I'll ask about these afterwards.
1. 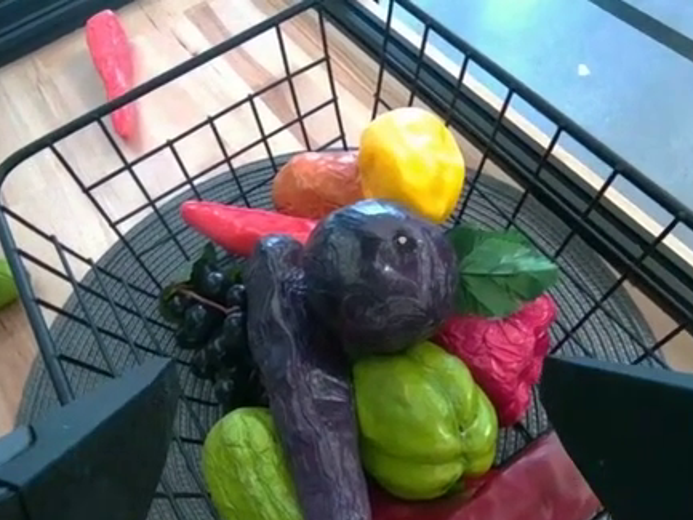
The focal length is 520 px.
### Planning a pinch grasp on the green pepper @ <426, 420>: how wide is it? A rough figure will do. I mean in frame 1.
Width-wise, the green pepper @ <426, 420> comes in at 6 cm.

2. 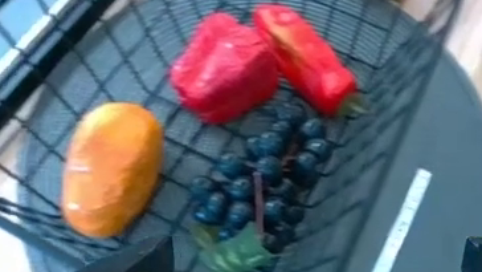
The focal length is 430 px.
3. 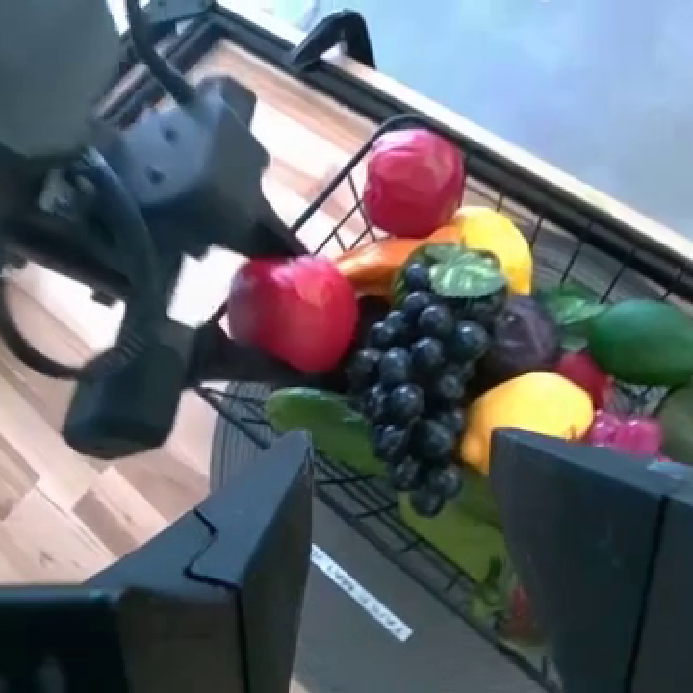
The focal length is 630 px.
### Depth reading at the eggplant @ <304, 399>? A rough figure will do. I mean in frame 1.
The range from the camera to the eggplant @ <304, 399> is 21 cm.

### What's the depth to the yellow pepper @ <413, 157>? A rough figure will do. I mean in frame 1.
The depth of the yellow pepper @ <413, 157> is 25 cm.

